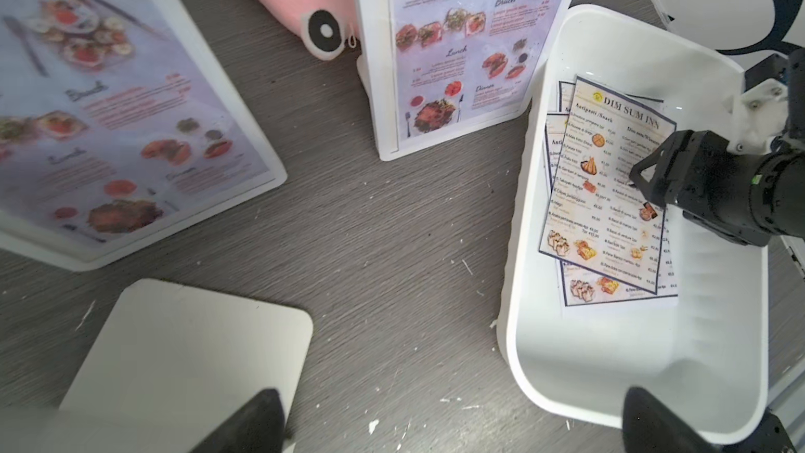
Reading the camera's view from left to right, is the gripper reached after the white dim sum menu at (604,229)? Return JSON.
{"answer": "no"}

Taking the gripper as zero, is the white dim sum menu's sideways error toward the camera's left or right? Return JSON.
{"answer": "right"}

